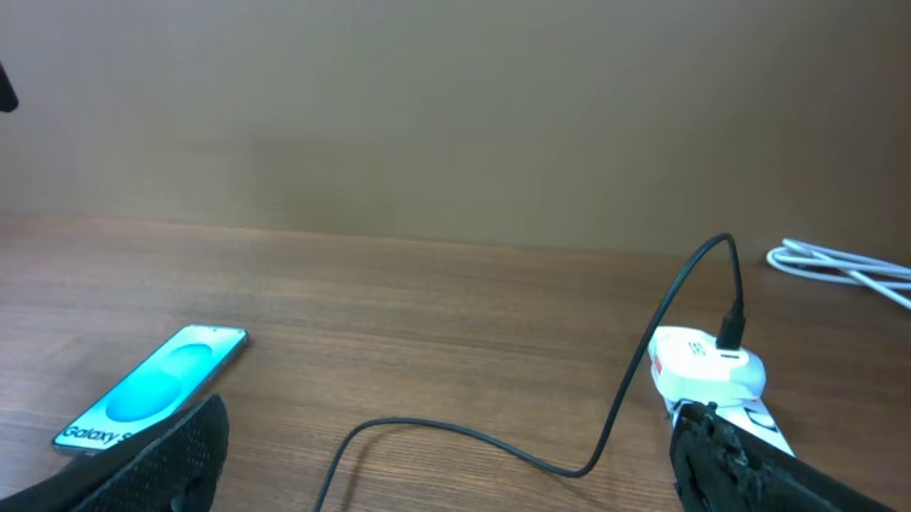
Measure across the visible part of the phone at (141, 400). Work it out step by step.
Physical size ~ 14.3 cm
Edge pixels: (82, 451), (227, 327)
Size in the image = sqrt((227 - 82)**2 + (451 - 327)**2) = 191 px
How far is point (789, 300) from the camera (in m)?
0.506
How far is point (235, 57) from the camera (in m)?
0.585
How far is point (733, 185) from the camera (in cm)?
56.6
